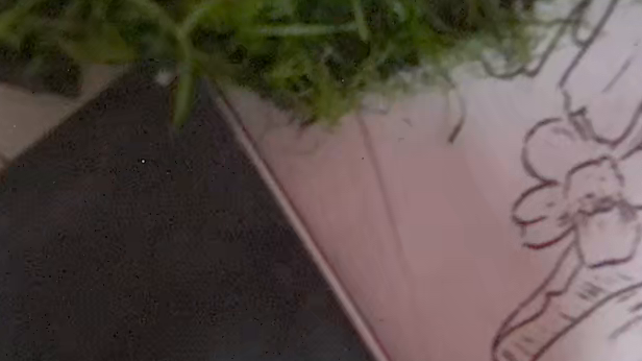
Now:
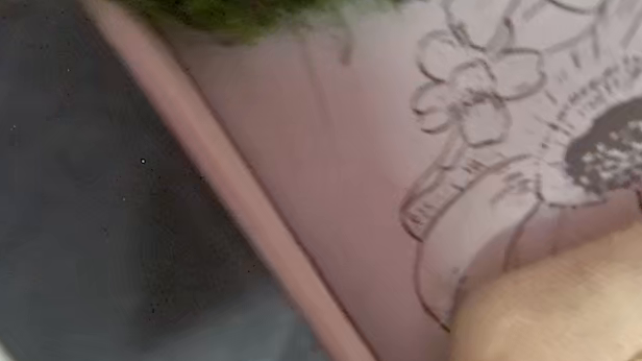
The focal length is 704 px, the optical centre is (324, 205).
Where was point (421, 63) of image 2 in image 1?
[527, 158]
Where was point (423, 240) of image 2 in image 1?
out of view
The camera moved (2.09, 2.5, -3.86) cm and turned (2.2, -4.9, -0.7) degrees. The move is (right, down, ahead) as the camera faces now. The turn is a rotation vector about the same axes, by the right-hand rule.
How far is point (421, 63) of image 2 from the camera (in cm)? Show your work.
Match in image 1: (527, 158)
Lens distortion: small, but non-square pixels can throw off triangulation
Depth ≈ 14.5 cm
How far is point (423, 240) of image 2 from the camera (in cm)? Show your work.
Match in image 1: out of view, so can't triangulate
Depth ≈ 15.1 cm
